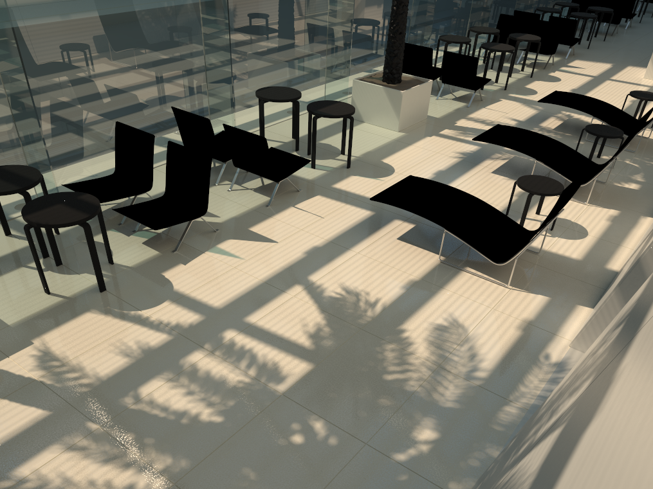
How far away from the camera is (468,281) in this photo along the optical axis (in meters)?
6.02

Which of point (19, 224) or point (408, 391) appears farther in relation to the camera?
point (19, 224)

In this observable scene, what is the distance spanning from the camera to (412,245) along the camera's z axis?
21.7 ft

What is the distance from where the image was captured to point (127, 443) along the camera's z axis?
389 centimetres

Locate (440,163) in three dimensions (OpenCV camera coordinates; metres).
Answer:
(1.72, -1.20, 8.86)

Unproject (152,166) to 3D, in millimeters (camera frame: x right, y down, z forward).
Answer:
(-2050, -899, 6879)

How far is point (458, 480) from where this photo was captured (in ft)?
12.2

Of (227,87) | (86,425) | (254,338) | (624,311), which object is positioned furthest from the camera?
(227,87)

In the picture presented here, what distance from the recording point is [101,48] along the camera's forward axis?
7.10m

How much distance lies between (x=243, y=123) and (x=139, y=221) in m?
3.75

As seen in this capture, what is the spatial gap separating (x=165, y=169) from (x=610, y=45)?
1431 cm

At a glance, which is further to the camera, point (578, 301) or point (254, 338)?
point (578, 301)

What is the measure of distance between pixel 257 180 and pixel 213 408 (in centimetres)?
432

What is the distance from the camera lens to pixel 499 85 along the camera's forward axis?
1287 centimetres

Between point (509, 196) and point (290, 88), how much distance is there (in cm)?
365

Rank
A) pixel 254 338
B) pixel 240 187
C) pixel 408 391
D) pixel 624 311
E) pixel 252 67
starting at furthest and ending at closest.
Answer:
1. pixel 252 67
2. pixel 240 187
3. pixel 254 338
4. pixel 408 391
5. pixel 624 311

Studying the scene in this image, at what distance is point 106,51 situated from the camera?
7.16 m

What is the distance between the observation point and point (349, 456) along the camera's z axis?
3871 millimetres

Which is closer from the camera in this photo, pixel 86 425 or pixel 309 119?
pixel 86 425

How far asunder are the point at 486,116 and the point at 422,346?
23.3 ft

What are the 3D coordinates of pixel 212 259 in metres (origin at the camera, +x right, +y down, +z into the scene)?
(-1.24, 0.16, 6.16)

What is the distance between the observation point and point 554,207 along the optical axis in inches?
210

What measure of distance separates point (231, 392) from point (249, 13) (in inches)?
248
